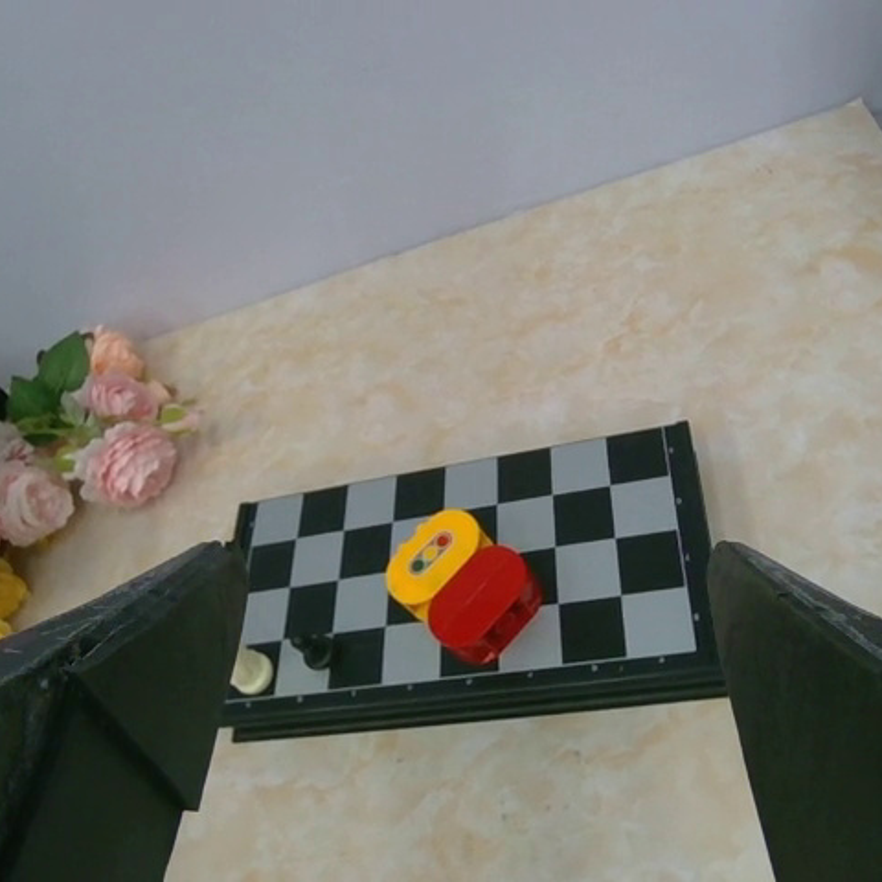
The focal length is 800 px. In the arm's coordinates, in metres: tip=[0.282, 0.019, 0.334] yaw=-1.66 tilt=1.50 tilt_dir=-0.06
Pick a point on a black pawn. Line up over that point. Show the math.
Black pawn: at (315, 647)
Going straight down, the gripper lands at: (691, 848)
Gap right in the image ≈ -0.198 m
Gap up in the image ≈ 0.110 m
Image right, in the arm's axes = (cos(yaw), sin(yaw)) = (cos(-1.66), sin(-1.66)) = (-0.089, -0.996)
Image up, in the arm's axes = (-sin(yaw), cos(yaw)) = (0.996, -0.089)
Move = gap right × image right + gap up × image up = -0.198 × (-0.089, -0.996) + 0.110 × (0.996, -0.089) = (0.127, 0.187) m
New position = tip + move = (0.282, 0.019) + (0.127, 0.187) = (0.409, 0.206) m
Distance to move = √(0.127² + 0.187²) = 0.226 m
Lined up before the move (within 0.02 m)? 0.226 ≥ 0.02, so no
